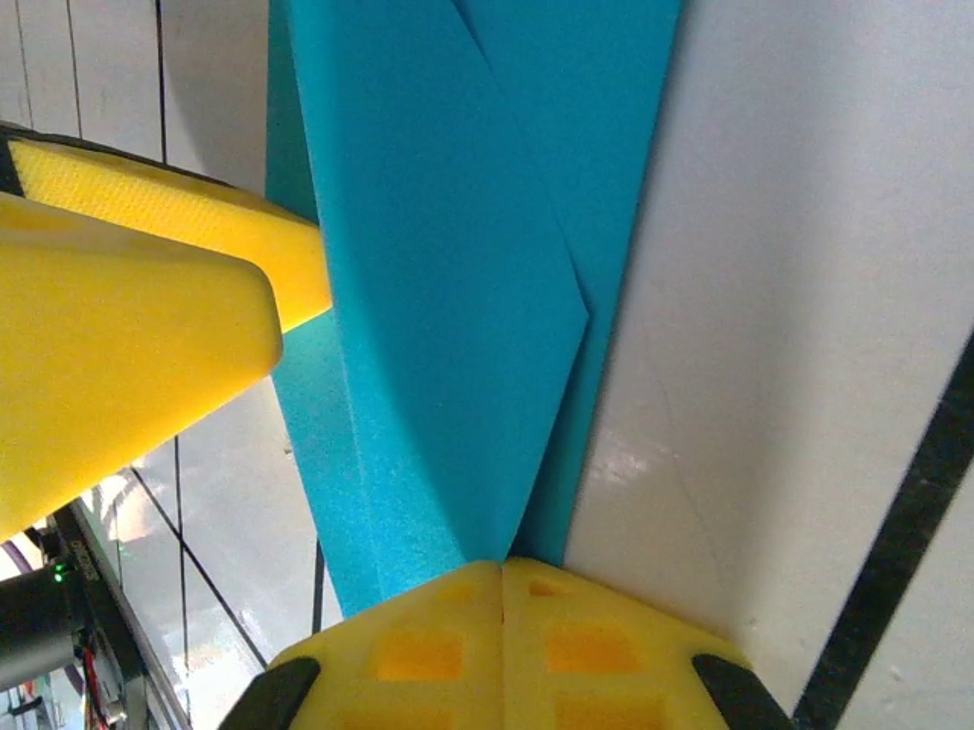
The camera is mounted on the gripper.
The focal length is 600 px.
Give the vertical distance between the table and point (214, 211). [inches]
0.7
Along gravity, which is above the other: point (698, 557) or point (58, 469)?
point (58, 469)
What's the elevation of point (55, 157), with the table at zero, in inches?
1.5
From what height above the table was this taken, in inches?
2.5
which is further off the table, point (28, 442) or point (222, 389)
point (28, 442)
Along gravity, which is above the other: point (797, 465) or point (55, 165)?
point (55, 165)
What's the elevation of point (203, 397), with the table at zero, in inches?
1.5
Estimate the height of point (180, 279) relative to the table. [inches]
1.5
